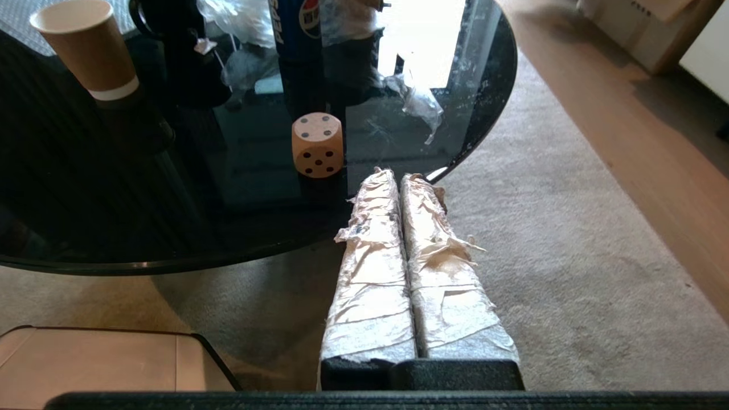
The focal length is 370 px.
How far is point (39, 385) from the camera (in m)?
0.43
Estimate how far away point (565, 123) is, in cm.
113.8
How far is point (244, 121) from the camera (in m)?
0.44
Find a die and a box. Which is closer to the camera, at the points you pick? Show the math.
Die: at (317, 144), depth ≈ 34.7 cm
Box: at (654, 27), depth ≈ 127.9 cm
Comparison: 34.7 < 127.9
Answer: die
